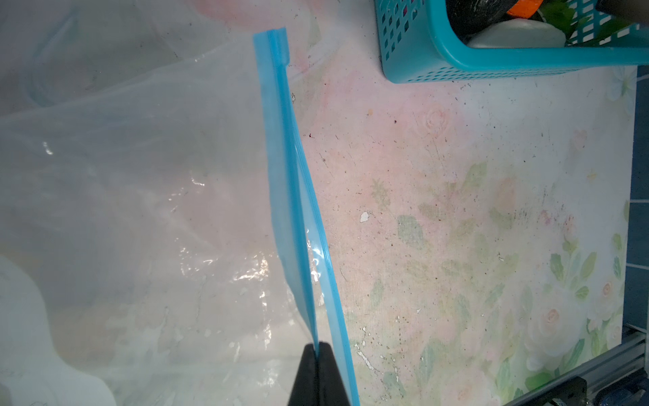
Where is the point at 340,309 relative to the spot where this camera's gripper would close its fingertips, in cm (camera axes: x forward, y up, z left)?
(15.8, -4.1, -2.8)

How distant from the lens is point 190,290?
21.0 cm

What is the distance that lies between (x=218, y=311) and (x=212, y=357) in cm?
4.2

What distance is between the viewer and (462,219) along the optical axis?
0.298 m

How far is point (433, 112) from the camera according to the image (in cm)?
27.1

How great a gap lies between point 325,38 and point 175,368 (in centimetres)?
33.0

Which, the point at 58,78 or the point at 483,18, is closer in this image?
the point at 58,78

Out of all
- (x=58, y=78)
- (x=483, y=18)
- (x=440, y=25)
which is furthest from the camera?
(x=483, y=18)

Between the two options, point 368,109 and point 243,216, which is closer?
point 243,216

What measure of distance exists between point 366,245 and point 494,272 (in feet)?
0.691

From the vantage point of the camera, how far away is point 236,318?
0.735 ft

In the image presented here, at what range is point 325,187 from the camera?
0.785 feet

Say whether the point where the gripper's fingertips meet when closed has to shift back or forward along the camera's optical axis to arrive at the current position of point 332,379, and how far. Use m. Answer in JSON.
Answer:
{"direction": "back", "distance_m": 0.022}

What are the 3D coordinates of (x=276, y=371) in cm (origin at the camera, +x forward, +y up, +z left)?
(24.1, -14.8, 4.2)

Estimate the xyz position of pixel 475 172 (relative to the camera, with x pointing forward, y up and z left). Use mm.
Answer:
(298, 60, -210)

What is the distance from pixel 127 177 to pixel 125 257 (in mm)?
63

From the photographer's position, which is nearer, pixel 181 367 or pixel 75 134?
pixel 75 134

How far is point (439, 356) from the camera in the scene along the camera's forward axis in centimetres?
30.6

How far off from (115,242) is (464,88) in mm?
401

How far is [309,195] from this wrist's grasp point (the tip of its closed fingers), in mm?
155

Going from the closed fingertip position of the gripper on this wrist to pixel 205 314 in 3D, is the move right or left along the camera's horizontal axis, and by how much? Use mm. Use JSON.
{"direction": "left", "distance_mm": 104}

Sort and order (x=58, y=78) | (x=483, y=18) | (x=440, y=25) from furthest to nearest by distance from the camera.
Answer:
(x=483, y=18), (x=58, y=78), (x=440, y=25)

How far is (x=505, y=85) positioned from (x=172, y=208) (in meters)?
0.421

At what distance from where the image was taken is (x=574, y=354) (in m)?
0.399

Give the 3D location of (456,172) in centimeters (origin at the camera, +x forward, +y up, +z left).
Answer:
(28.8, 5.8, -17.9)

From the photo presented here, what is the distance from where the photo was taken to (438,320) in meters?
0.300

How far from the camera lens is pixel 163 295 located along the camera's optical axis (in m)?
0.203
